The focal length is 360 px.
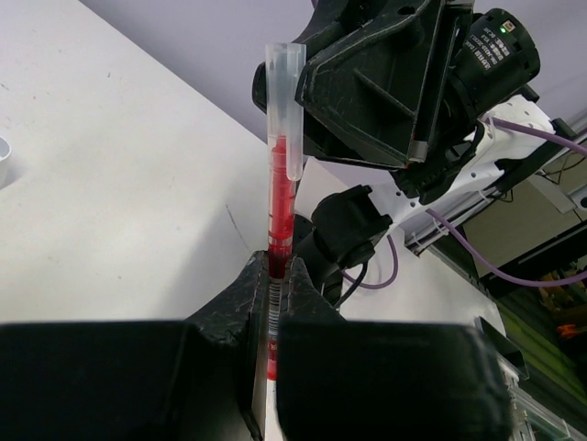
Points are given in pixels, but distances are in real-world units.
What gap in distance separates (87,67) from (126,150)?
16.1 cm

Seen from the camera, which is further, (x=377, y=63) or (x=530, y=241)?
(x=530, y=241)

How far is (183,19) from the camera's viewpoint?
620 millimetres

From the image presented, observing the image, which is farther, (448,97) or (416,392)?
(448,97)

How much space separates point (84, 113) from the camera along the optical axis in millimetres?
457

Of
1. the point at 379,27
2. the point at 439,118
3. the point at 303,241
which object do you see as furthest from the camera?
the point at 303,241

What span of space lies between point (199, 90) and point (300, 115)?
0.633m

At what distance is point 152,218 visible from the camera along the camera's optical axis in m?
0.425

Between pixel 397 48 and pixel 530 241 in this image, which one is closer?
pixel 397 48

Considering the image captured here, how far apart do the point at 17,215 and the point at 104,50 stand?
349 millimetres

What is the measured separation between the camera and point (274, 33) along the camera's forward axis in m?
0.609

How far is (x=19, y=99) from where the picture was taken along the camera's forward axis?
41.0 centimetres

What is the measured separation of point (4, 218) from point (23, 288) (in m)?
0.073

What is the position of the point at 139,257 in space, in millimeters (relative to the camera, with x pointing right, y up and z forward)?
(-164, -36, 384)

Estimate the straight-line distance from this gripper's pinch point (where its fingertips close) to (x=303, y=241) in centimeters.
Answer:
34.1

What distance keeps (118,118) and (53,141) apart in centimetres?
10.3

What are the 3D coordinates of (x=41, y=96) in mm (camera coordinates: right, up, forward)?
(-305, 154, 432)

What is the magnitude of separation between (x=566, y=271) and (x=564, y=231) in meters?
1.382

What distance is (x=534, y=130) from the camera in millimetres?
389

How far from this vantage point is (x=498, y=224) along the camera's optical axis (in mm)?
3260

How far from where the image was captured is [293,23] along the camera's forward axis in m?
0.595

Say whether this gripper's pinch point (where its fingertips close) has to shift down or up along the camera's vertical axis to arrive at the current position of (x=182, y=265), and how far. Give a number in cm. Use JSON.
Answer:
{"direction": "down", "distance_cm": 3.1}

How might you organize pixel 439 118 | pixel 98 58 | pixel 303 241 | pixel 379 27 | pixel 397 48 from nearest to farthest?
pixel 379 27 → pixel 397 48 → pixel 439 118 → pixel 303 241 → pixel 98 58

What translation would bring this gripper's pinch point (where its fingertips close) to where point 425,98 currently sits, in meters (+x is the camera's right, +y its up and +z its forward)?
(0.075, 0.082, 0.040)

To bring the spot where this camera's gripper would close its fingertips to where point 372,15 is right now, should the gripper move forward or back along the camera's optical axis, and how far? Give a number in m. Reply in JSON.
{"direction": "forward", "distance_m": 0.035}

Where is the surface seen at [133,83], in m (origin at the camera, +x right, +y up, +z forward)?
(-0.248, 0.217, 0.553)

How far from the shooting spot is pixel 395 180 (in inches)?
13.17
